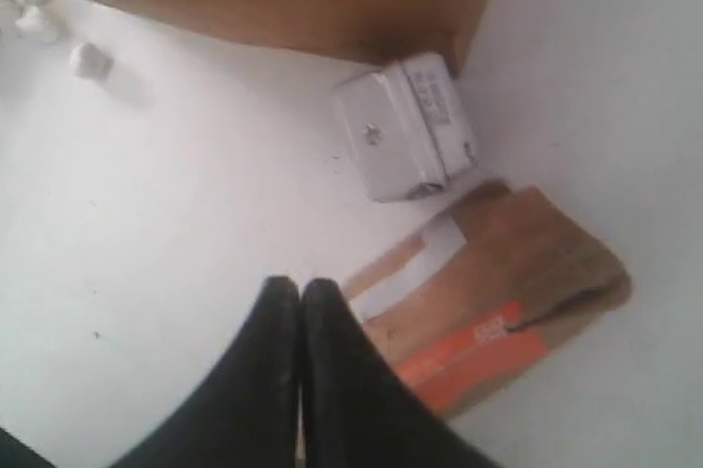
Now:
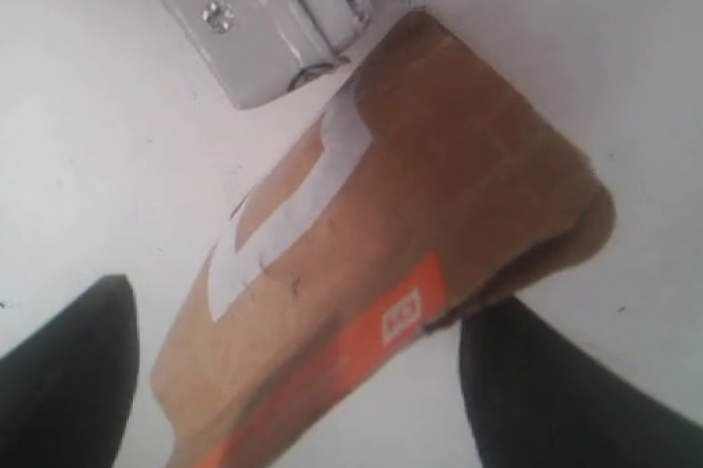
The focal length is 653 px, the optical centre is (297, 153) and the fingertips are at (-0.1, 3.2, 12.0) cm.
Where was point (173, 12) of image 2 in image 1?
[342, 124]
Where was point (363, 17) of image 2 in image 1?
[472, 160]
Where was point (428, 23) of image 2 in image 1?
[504, 188]
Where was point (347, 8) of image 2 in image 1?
[463, 151]
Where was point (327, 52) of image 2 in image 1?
[442, 177]
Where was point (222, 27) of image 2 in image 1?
[374, 141]
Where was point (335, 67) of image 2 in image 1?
[442, 191]
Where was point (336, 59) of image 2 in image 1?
[446, 184]
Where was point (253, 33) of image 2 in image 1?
[394, 151]
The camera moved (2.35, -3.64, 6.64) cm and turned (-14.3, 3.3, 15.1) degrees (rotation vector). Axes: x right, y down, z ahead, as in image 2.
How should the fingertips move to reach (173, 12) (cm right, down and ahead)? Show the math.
In image 1: (342, 124)
Lens distortion: small
With the camera's turn undone = (342, 124) rotated by (14.3, -3.3, -15.1) degrees = (274, -49)
Shift in x = 274 - 173 = 101 px
Pixels from centre = 274 - 297 = -23 px
Depth = (focal length * move right - pixels from centre * move ahead) / shift = (653 * 2.35 - (-23) * 6.64) / 101 = (1534.55 - (-152.72)) / 101 = 1687.27 / 101 = 16.7 cm
Right of the camera = (x - centre x) * depth / focal length = (173 - 297) * 16.7 / 653 = -3.2 cm
Down from the camera = (y - centre y) * depth / focal length = (12 - 153) * 16.7 / 653 = -3.6 cm
From the fingertips = (right, down, depth) - fingertips = (-3.2, -3.6, 16.7) - (-0.1, 3.2, 12.0) = (-3.1, -6.8, 4.7) cm
Between the fingers? no
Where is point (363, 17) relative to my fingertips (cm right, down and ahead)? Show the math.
In image 1: (472, 160)
Lens distortion: small
With the camera's turn undone = (472, 160) rotated by (14.3, -3.3, -15.1) degrees = (412, -46)
Shift in y = -46 - 17 = -63 px
Pixels from centre = -46 - 153 = -199 px
Depth = (focal length * move down - pixels from centre * move ahead) / shift = (653 * (-3.64) - (-199) * 6.64) / (-63) = (-2376.92 - (-1321.36)) / (-63) = -1055.56 / (-63) = 16.8 cm
Right of the camera = (x - centre x) * depth / focal length = (363 - 297) * 16.8 / 653 = 1.7 cm
Down from the camera = (y - centre y) * depth / focal length = (17 - 153) * 16.8 / 653 = -3.5 cm
From the fingertips = (right, down, depth) - fingertips = (1.7, -3.5, 16.8) - (-0.1, 3.2, 12.0) = (1.8, -6.7, 4.8) cm
Between the fingers? no
